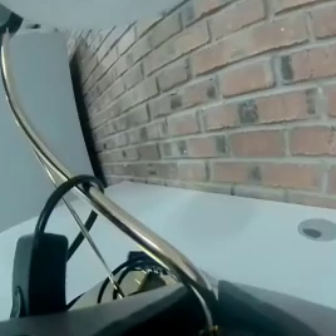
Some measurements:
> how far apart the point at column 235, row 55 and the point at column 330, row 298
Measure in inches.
14.9 in.
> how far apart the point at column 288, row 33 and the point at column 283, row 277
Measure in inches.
13.3 in.
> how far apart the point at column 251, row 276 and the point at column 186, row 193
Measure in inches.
12.7 in.
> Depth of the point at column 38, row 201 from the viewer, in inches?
30.2 in.
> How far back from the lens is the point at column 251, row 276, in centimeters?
16.4 cm.
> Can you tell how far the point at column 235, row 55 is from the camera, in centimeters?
30.5 cm.
